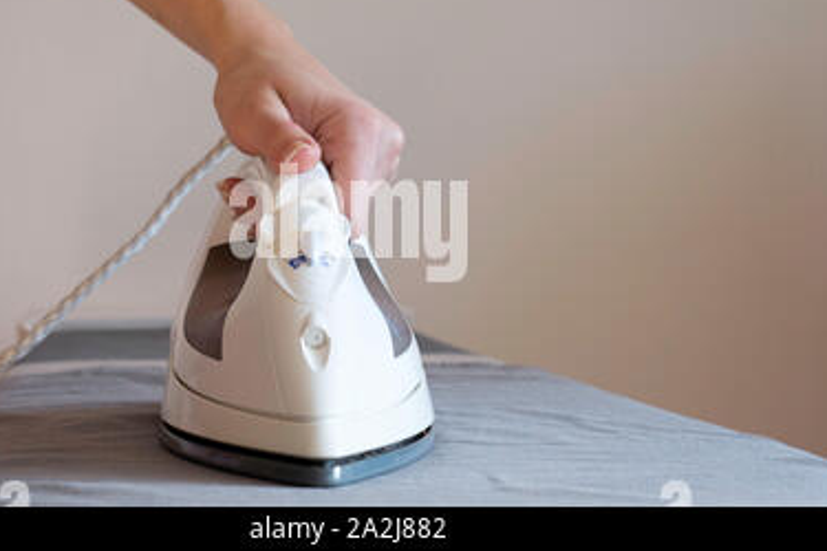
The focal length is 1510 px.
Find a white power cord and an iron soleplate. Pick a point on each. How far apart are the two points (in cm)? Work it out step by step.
White power cord: pixel (82, 289), depth ≈ 79.9 cm
Iron soleplate: pixel (296, 463), depth ≈ 64.4 cm
Gap in the image plane ≈ 13.8 cm
Depth gap = 79.9 − 64.4 = 15.5 cm
Straight-line distance = √(gap in the image plane² + depth gap²) = √(13.8² + 15.5²) = 20.8 cm
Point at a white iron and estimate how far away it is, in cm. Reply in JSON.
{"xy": [294, 349], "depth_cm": 66.0}
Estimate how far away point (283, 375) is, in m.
0.659
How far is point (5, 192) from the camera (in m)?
1.198
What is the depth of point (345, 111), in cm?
73.0
